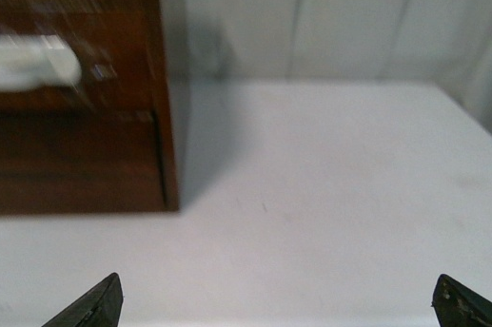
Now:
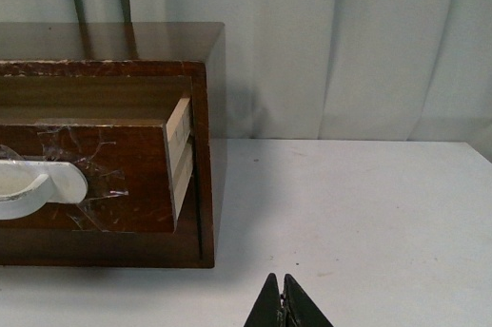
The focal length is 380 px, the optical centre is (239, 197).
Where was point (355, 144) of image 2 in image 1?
[324, 84]
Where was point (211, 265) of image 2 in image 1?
[175, 210]
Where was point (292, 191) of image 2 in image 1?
[259, 133]
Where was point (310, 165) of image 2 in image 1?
[278, 107]
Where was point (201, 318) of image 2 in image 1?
[166, 264]
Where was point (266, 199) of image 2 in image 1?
[233, 142]
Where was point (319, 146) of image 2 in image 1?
[287, 87]
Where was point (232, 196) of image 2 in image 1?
[197, 139]
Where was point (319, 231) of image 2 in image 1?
[286, 174]
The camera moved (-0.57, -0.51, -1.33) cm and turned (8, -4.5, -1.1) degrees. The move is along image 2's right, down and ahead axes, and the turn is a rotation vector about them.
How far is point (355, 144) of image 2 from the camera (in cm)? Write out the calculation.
Match in image 1: (324, 84)
Lens distortion: small
Without the rotation = (324, 84) rotated by (-8, 4.5, 1.1) degrees = (354, 140)
Shift in y = 140 - 144 = -4 px, too small to triangulate
Depth by eye ~ 65.2 cm
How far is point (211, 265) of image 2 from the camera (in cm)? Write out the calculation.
Match in image 1: (175, 210)
Lens distortion: small
Without the rotation = (175, 210) rotated by (-8, 4.5, 1.1) degrees = (204, 262)
Shift in x = 204 - 211 = -7 px, too small to triangulate
Depth by eye ~ 39.0 cm
